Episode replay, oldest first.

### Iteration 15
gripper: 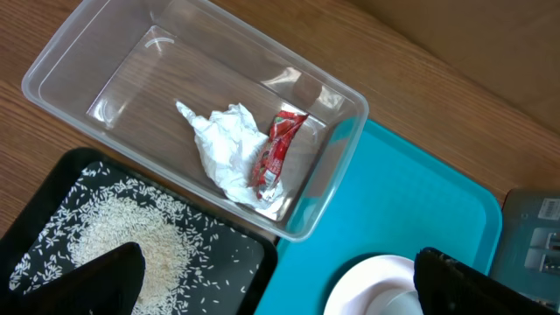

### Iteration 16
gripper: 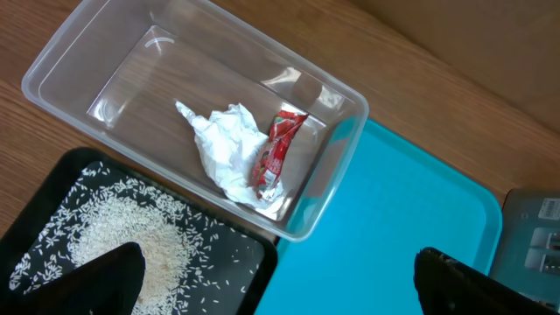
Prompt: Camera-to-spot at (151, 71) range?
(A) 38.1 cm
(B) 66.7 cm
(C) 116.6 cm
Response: (A) 38.1 cm

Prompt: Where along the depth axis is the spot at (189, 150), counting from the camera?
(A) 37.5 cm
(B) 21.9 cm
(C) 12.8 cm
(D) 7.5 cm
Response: (A) 37.5 cm

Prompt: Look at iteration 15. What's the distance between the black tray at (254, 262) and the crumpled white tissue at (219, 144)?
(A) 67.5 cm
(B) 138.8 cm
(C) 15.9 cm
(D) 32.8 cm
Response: (C) 15.9 cm

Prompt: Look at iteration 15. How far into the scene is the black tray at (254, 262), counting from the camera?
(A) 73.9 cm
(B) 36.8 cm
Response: (B) 36.8 cm

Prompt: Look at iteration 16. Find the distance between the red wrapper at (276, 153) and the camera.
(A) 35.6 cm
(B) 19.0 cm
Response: (A) 35.6 cm

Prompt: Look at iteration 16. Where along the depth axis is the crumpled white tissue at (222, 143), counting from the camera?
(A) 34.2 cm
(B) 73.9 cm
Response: (A) 34.2 cm

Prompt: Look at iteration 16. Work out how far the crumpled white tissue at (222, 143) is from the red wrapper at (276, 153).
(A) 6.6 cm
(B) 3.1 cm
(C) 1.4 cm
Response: (A) 6.6 cm

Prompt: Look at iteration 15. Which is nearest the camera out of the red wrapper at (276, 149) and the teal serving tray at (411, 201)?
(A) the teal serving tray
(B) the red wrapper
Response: (B) the red wrapper

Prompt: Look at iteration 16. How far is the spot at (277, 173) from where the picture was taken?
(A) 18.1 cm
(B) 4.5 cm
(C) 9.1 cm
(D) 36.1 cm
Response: (D) 36.1 cm

